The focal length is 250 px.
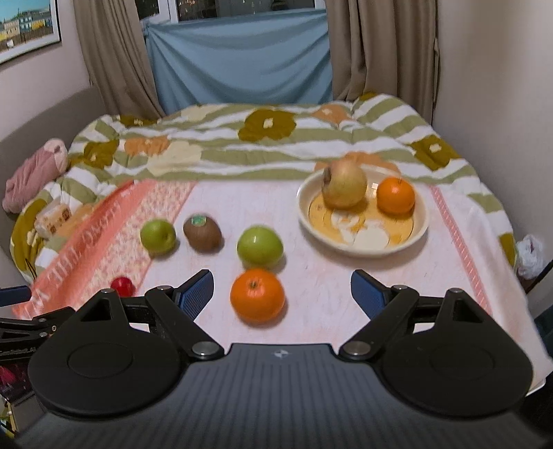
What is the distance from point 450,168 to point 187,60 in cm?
156.7

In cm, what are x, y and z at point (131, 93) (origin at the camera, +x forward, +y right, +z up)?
(135.0, -96.8, 77.9)

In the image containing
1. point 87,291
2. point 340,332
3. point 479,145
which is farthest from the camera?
point 479,145

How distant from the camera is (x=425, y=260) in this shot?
30.5 cm

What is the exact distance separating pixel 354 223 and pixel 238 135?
816 mm

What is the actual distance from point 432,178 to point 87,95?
1.87m

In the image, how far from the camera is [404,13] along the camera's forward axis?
3.116 ft

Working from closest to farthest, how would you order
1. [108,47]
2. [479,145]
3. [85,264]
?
[85,264] → [479,145] → [108,47]

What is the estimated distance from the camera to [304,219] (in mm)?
338

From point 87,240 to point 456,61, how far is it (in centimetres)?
157.7

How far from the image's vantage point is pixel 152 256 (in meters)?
0.35

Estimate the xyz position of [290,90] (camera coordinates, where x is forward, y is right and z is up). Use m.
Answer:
(1.492, 0.066, 0.765)

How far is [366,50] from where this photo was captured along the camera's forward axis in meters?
1.04

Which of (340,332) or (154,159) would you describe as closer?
(340,332)

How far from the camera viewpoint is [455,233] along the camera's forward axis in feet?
1.10

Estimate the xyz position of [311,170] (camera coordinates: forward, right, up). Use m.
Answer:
(0.814, 0.100, 0.135)

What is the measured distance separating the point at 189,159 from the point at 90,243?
62.5 cm

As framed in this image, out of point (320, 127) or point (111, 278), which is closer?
point (111, 278)

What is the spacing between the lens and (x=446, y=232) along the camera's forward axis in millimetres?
339

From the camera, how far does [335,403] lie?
0.04 meters

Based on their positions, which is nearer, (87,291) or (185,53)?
(87,291)

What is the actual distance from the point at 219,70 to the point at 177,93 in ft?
1.09

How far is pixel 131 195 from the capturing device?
1.588 feet
